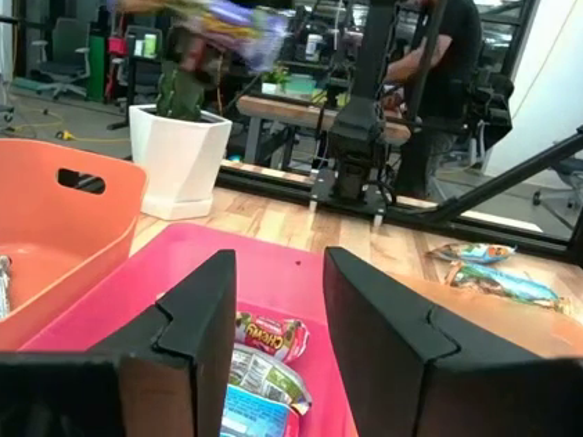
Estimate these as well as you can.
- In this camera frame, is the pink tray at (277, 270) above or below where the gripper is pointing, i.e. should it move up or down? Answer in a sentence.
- Camera frame says down.
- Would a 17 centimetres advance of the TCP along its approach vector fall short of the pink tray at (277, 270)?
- Yes.
